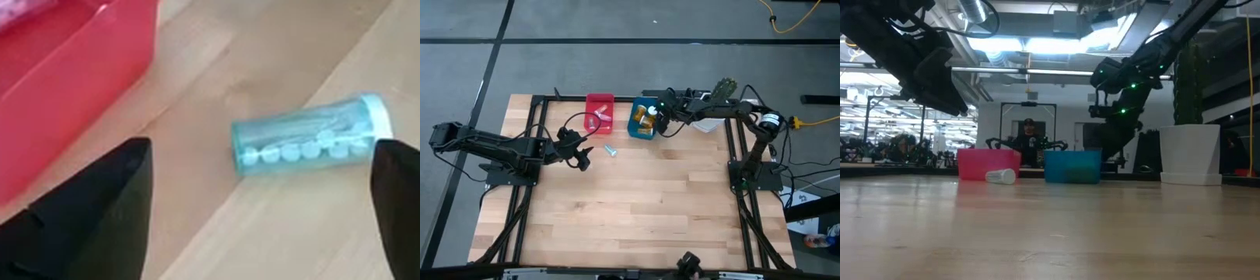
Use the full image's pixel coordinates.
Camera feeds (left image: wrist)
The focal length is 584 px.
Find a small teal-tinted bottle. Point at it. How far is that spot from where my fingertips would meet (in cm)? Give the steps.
Where the fingertips would meet: at (261, 176), depth ≈ 11.0 cm
Small teal-tinted bottle: at (307, 138), depth ≈ 24.1 cm
Forward = object depth - fingertip depth = 24.1 - 11.0 = 13.1 cm
Right of the fingertips ≈ 3.1 cm
Down from the fingertips ≈ 0.7 cm
Distance = sqrt(forward^2 + right^2 + down^2) = sqrt(13.1^2 + 3.1^2 + 0.7^2) = 13.5 cm
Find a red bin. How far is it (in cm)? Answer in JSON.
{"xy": [42, 105], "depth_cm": 21.2}
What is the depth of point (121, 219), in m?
0.09
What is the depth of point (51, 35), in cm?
29.3
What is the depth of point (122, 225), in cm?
9.0
